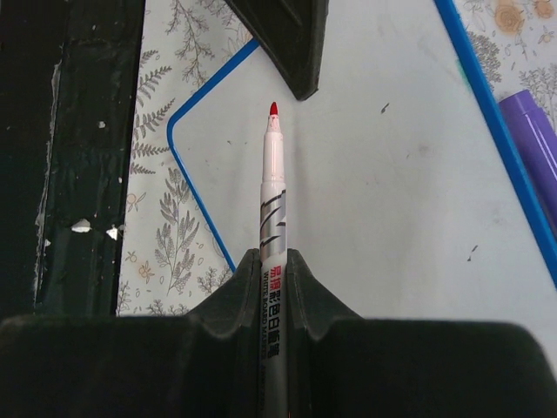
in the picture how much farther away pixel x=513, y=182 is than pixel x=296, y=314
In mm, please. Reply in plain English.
Behind pixel x=296, y=314, at a greater camera distance, sits pixel x=513, y=182, by 72 mm.
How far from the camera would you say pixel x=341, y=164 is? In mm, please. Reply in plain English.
Along the camera's viewing axis, pixel x=341, y=164 is 194 mm out.
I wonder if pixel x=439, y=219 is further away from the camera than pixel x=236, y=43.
no
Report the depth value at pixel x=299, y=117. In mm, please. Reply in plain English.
Pixel x=299, y=117 sits 197 mm from the camera.
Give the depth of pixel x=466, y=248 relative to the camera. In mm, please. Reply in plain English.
The depth at pixel x=466, y=248 is 171 mm.
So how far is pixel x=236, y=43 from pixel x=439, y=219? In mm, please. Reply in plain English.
Going straight from pixel x=236, y=43 to pixel x=439, y=219 covers 242 mm.
